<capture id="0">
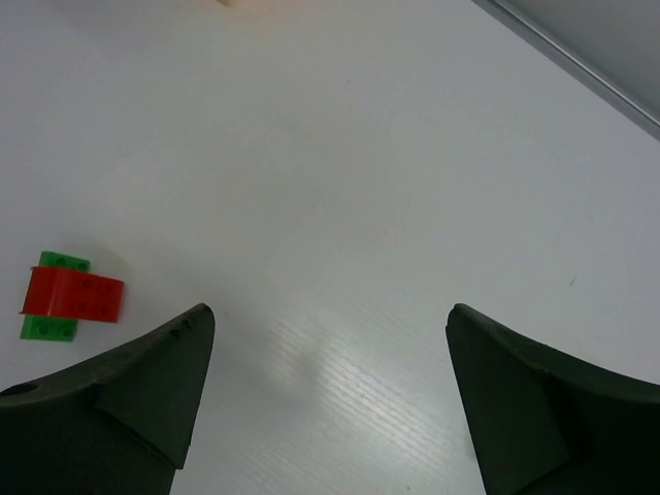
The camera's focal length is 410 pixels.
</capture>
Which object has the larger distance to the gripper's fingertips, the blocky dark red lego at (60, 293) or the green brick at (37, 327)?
green brick
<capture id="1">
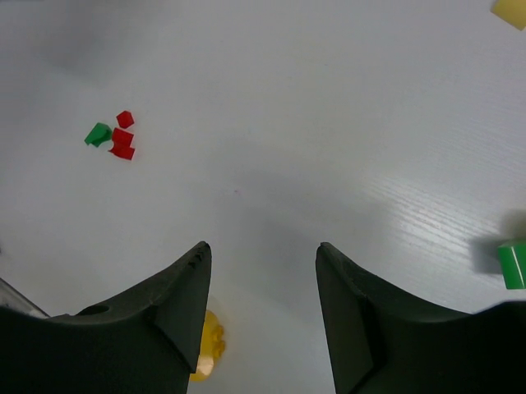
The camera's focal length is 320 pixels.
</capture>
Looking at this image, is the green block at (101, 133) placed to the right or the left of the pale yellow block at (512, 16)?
left
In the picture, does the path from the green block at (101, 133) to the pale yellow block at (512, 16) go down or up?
up
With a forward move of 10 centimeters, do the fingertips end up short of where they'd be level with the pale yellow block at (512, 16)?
Yes.
